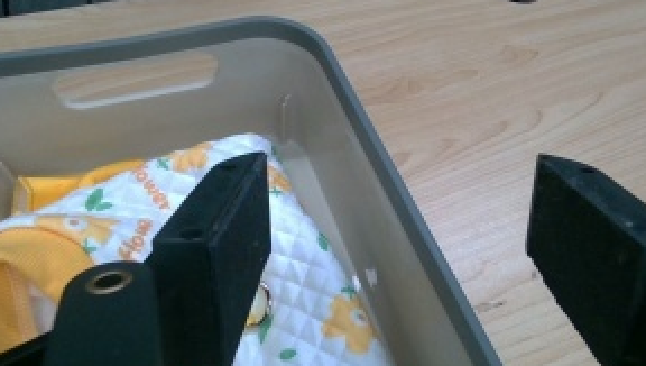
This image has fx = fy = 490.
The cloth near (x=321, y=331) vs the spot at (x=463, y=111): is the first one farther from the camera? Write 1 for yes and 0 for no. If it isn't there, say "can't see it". 0
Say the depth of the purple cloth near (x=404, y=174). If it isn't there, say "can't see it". can't see it
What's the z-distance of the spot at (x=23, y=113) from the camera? It's roughly 25.6 centimetres from the lens.
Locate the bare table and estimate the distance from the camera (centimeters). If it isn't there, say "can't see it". (x=575, y=95), 37.2 centimetres
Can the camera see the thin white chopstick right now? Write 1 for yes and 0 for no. 0
